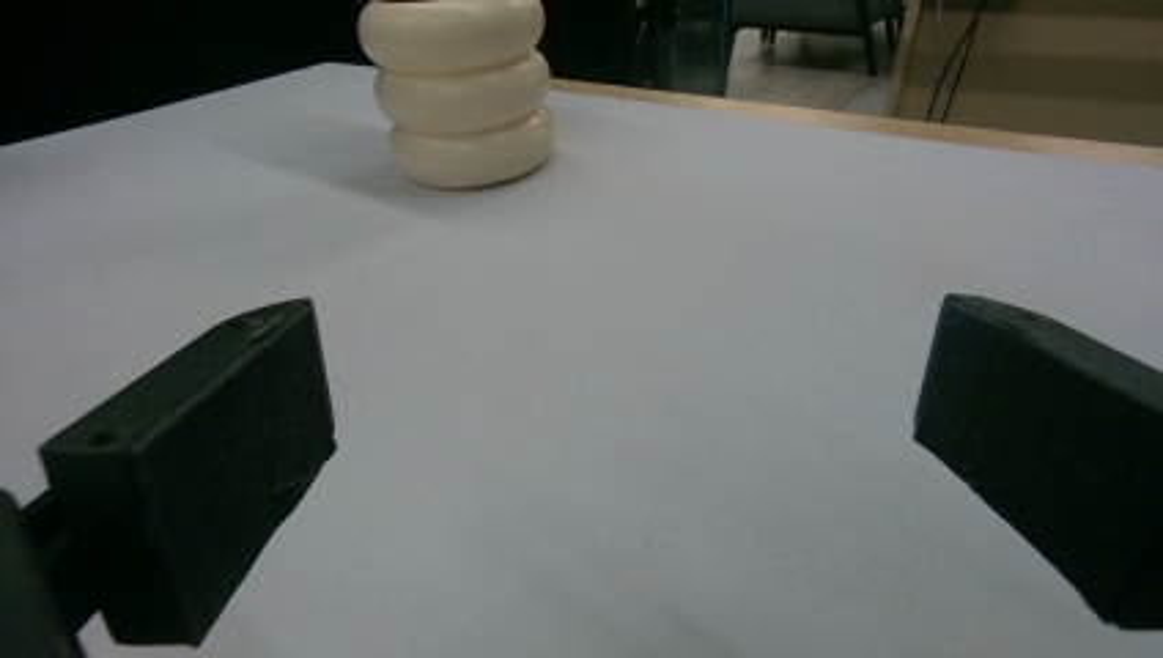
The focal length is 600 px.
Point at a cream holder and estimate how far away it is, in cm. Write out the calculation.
Location: (462, 78)
Opposite edges: (378, 97), (548, 87)
Apparent size = √((548 − 378)² + (97 − 87)²) = 170 px
Real size ≈ 9.6 cm
Depth = focal length × real size ÷ apparent size = 600 × 9.6 ÷ 170 = 33.9 cm
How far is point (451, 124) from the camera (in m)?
0.328
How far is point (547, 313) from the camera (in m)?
0.245
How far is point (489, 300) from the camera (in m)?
0.257
